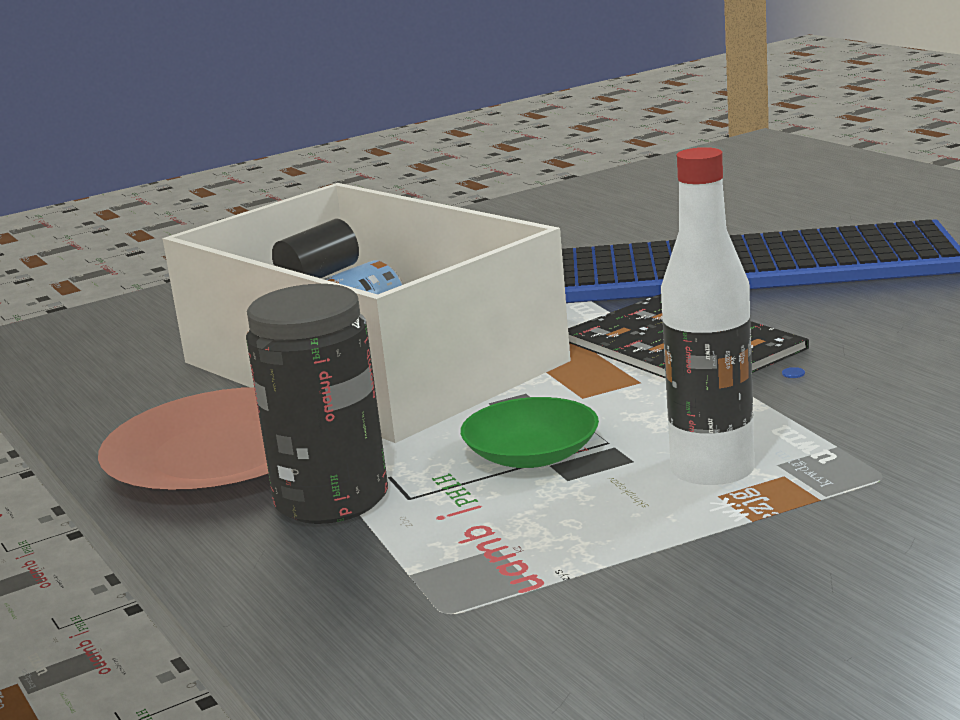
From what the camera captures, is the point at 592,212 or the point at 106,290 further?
the point at 106,290

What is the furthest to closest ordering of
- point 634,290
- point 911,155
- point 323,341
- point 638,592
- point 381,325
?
point 911,155 > point 634,290 > point 381,325 > point 323,341 > point 638,592

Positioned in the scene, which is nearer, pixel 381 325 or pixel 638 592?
pixel 638 592

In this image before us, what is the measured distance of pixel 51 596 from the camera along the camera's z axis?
2776 millimetres

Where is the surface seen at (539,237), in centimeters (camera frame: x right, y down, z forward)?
(4.9, -10.1, 121.6)

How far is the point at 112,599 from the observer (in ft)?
9.00

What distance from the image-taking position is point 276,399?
1.00 metres

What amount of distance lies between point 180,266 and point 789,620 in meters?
0.67

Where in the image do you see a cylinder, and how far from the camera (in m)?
(318, 249), 1.306 m

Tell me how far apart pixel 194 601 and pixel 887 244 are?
79.3 cm

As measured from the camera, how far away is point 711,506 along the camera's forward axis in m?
1.01

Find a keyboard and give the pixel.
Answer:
(772,259)

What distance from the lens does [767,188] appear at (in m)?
1.71

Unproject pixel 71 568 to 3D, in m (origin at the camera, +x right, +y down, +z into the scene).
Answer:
(-0.794, 0.405, 2.871)

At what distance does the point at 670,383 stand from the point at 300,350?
0.26 meters

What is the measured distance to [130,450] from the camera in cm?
116.2

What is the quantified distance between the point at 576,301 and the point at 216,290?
34.6cm

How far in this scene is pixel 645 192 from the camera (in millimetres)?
1740

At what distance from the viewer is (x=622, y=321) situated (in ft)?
4.35
